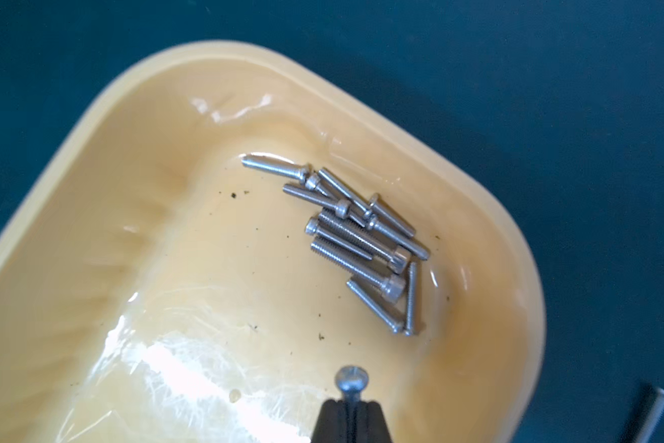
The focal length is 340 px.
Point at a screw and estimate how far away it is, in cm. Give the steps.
Location: (388, 283)
Endpoints: (329, 244), (401, 293)
Apparent size = √((401 − 329)² + (293 − 244)²) = 87 px
True size ≈ 4.3 cm
Distance = focal length × true size ÷ apparent size = 340 × 4.3 ÷ 87 = 16.8 cm
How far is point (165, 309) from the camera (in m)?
0.170
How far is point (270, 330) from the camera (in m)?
0.171
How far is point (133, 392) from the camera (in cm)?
16.6
